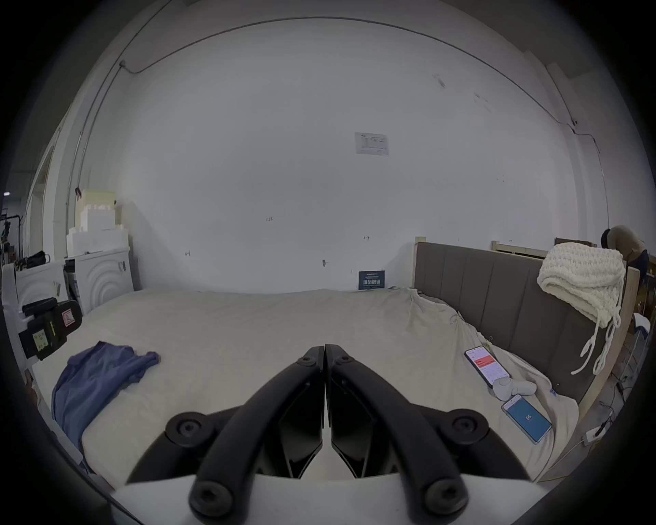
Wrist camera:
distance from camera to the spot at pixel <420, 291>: 105.0 centimeters
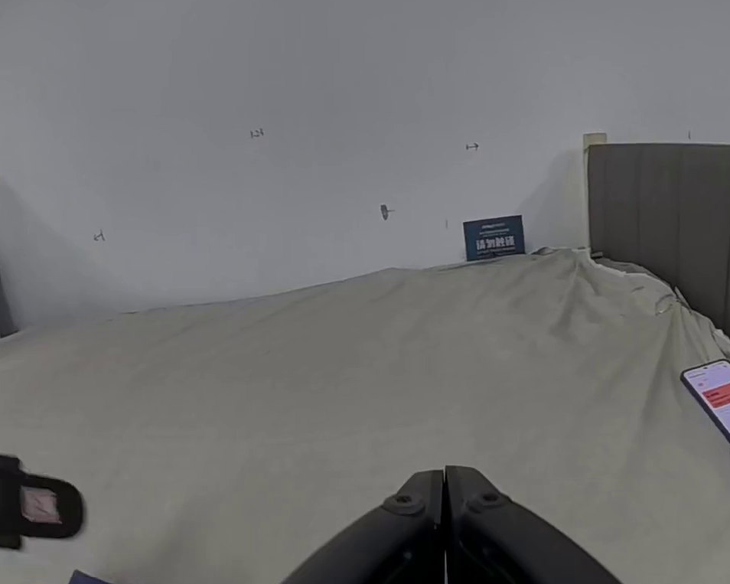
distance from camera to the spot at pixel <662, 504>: 30.8 centimeters
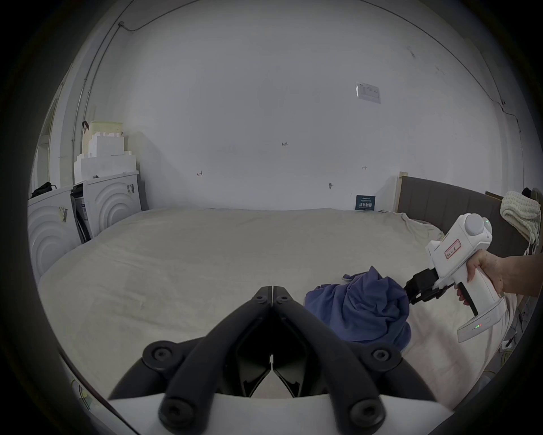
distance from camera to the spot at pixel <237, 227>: 75.6 centimeters
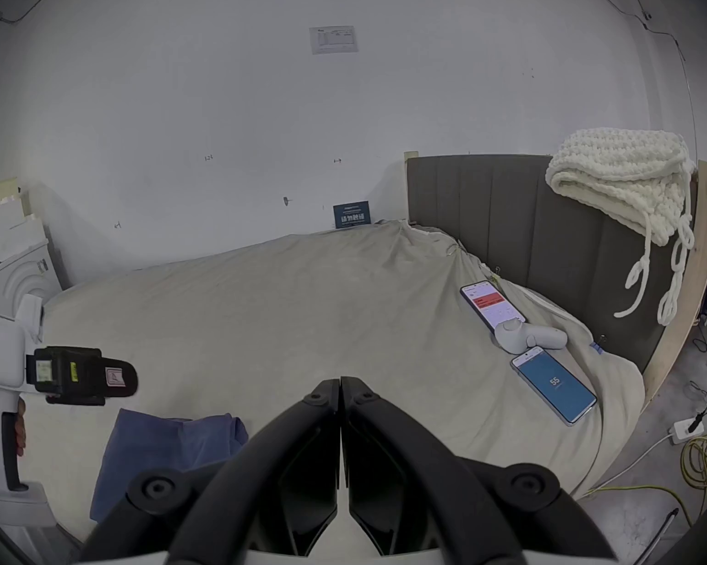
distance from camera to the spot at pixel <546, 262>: 43.4 centimeters
